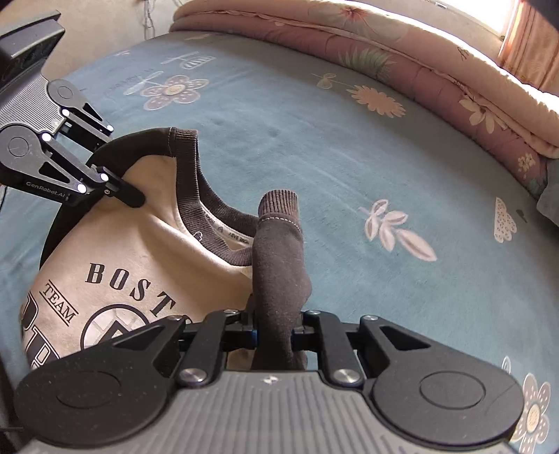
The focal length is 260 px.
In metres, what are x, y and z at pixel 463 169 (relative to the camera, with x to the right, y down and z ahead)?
(0.402, -0.148, 0.418)

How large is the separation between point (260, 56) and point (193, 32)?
53.7 cm

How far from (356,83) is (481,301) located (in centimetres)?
59.1

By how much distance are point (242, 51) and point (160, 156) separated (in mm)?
705

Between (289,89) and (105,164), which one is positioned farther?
(289,89)

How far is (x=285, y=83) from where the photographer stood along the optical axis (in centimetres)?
52.7

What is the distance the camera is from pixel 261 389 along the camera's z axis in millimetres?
51

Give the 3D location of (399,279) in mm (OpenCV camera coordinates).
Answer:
(154, 47, 283)

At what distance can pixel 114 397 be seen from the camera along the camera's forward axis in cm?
4.2

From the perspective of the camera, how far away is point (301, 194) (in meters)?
0.34

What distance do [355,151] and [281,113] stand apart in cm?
16.0

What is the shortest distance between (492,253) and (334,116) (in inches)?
15.25

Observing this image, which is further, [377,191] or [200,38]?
[200,38]

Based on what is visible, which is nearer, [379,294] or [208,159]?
[379,294]

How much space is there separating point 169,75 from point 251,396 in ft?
2.42

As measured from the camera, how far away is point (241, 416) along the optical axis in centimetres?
4.3

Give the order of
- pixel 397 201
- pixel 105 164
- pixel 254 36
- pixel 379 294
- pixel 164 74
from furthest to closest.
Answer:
pixel 254 36
pixel 164 74
pixel 397 201
pixel 379 294
pixel 105 164

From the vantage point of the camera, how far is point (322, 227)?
31.8cm

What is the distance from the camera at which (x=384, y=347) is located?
2.62 inches

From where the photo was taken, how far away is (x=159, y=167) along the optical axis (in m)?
0.20

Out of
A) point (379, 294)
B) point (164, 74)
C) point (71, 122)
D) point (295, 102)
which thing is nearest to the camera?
point (71, 122)

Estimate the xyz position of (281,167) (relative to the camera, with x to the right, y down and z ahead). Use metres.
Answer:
(0.015, -0.106, 0.371)

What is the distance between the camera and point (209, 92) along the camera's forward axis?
49.3 centimetres
